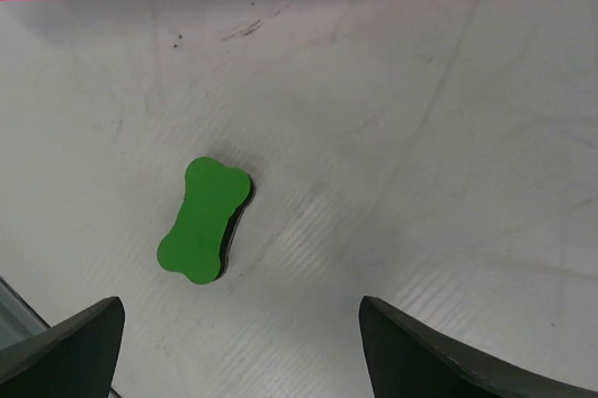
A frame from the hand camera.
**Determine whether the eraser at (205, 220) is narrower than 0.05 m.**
yes

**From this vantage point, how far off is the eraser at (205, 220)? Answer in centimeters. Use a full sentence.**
In camera coordinates, the eraser at (205, 220) has a depth of 26.0 cm.

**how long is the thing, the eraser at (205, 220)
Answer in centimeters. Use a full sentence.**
Lengthwise, the eraser at (205, 220) comes in at around 6.9 cm.

